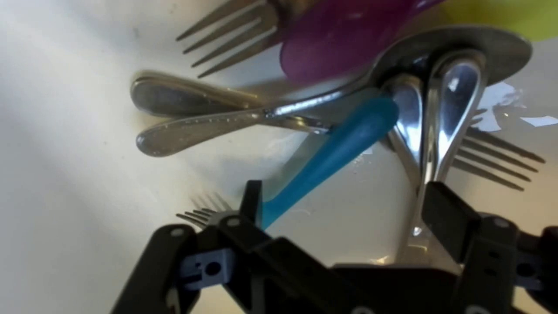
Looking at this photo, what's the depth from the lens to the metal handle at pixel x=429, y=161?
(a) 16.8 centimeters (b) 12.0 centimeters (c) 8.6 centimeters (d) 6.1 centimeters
a
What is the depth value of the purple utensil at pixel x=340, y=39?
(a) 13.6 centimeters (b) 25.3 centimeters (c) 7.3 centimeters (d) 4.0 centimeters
a
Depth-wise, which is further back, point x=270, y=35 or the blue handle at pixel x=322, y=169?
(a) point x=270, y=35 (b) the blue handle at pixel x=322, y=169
b
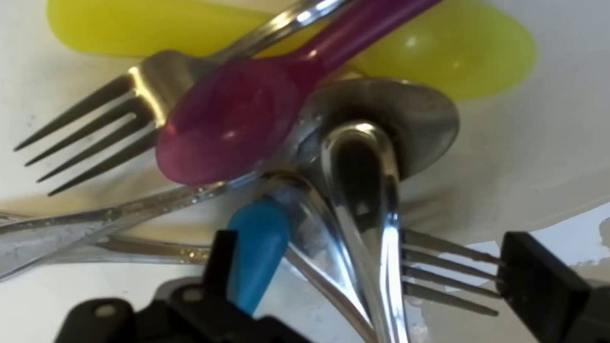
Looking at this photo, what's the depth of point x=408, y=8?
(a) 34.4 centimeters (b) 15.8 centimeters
b
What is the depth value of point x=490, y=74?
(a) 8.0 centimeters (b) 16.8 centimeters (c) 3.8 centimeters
b
